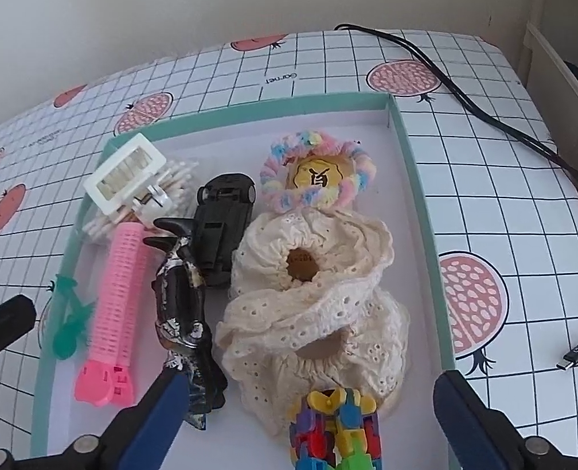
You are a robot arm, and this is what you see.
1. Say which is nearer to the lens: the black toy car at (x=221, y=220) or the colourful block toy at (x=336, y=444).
colourful block toy
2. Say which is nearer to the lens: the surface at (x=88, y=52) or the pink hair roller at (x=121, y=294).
pink hair roller at (x=121, y=294)
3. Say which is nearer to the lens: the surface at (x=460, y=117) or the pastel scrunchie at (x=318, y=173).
pastel scrunchie at (x=318, y=173)
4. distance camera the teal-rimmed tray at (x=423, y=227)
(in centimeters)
17.9
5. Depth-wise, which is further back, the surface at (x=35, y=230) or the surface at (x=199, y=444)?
surface at (x=35, y=230)
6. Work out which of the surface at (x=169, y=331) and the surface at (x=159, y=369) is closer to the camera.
surface at (x=169, y=331)
